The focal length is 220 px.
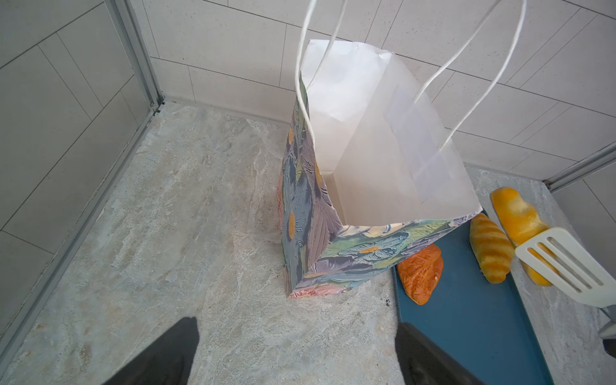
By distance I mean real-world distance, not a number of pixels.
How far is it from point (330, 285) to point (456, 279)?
0.983 ft

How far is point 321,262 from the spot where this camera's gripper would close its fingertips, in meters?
0.104

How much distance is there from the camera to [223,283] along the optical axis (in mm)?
351

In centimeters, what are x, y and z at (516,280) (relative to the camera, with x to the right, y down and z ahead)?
(47.9, 15.3, 46.9)

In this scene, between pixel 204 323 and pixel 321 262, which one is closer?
pixel 321 262

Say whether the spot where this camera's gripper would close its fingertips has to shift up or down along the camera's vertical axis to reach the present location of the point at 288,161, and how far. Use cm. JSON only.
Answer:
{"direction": "up", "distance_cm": 10.5}

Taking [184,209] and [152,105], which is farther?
[152,105]

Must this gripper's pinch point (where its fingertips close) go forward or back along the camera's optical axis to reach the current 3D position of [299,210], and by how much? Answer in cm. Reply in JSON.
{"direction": "forward", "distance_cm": 14.6}

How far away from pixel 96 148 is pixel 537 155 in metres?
1.099

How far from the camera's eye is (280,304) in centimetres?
35.2

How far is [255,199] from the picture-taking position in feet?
1.437

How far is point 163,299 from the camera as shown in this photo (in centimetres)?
32.4

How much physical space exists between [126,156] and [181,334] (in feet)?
1.636

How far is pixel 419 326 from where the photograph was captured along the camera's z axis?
0.374 meters

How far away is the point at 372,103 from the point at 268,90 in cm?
30.8

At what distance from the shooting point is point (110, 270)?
0.329 metres

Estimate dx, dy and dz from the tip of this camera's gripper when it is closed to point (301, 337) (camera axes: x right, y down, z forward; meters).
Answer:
(0.007, 0.142, 0.240)

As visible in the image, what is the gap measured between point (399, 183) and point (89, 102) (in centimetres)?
53.7

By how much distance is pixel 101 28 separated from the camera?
389mm

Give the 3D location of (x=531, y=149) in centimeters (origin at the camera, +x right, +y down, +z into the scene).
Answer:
(65.9, -14.6, 60.7)

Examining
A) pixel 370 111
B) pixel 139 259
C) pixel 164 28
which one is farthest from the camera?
pixel 164 28

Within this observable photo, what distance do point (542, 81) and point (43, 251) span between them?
3.276ft

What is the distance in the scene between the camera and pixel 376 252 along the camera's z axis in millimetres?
201

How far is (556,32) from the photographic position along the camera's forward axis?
0.400 m

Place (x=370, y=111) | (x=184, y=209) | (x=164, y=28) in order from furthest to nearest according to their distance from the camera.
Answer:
(x=164, y=28) → (x=184, y=209) → (x=370, y=111)

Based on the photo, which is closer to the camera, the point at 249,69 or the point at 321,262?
the point at 321,262

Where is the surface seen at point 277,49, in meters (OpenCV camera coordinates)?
(-0.043, -0.306, 0.456)
